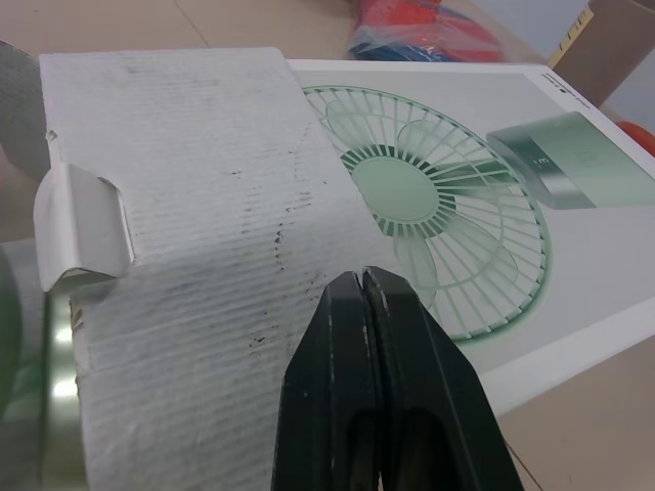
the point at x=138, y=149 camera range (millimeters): 117
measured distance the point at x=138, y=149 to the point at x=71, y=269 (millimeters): 46
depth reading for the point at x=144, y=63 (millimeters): 139
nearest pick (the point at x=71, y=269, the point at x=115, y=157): point at x=71, y=269
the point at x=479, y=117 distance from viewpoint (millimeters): 179
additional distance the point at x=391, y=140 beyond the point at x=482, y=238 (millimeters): 21
